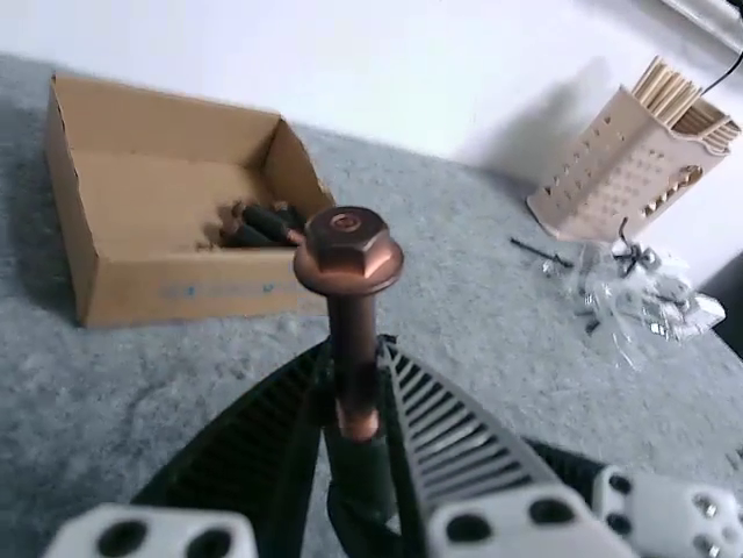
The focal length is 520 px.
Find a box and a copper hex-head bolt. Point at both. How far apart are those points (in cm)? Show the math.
Box: at (145, 163), depth ≈ 35.6 cm
Copper hex-head bolt: at (350, 258), depth ≈ 9.5 cm
Offset in the image plane ≈ 16.7 cm
Depth offset = 35.6 − 9.5 = 26.1 cm
Distance = √(offset in the image plane² + depth offset²) = √(16.7² + 26.1²) = 31.0 cm
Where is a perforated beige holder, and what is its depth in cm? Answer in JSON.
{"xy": [630, 165], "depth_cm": 54.8}
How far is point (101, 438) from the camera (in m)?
0.223
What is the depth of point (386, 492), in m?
0.129
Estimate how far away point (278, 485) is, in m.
0.086
